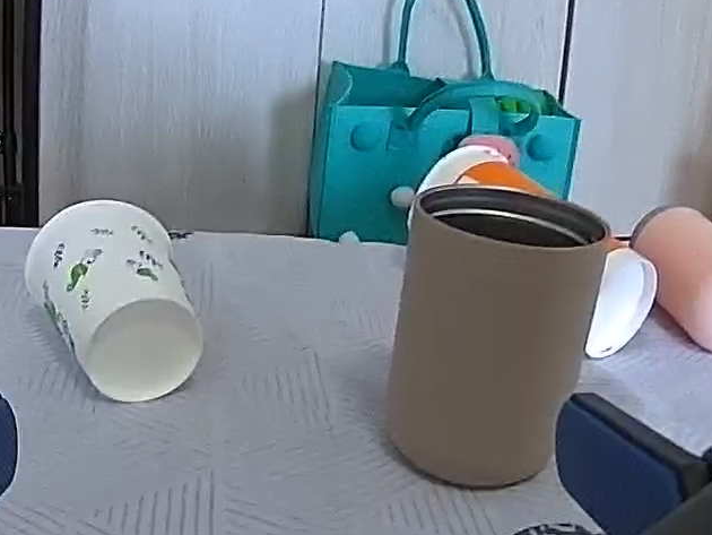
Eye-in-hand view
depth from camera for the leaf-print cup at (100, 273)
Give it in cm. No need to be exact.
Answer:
I'd say 35 cm.
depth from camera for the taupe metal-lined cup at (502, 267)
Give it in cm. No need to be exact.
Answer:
I'd say 28 cm.
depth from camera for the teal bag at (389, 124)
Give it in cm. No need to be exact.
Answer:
I'd say 89 cm.
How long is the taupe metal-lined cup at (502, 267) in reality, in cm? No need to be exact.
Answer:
It's about 12 cm long.
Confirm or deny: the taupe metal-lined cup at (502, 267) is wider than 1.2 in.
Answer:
Yes.
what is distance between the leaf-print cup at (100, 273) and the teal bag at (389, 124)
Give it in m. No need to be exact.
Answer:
The distance is about 0.58 m.
